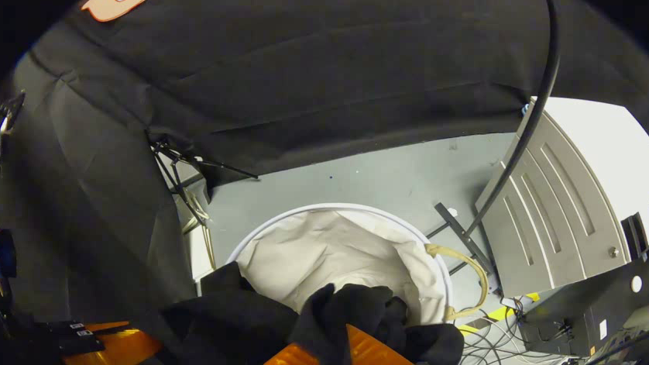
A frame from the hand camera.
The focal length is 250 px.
At what distance from the camera does the tan looped handle near (x=485, y=284) appear in cm?

27.3

From where this photo was taken, how far away is the surface at (x=157, y=266) in cm?

74.7

Relative to the surface at (x=485, y=325), how far back does the surface at (x=194, y=175) sit in cm?

46.8

camera to the surface at (x=344, y=29) distance pls
Use cm.

61.1

depth of the surface at (x=293, y=33)
Use cm.

60.1

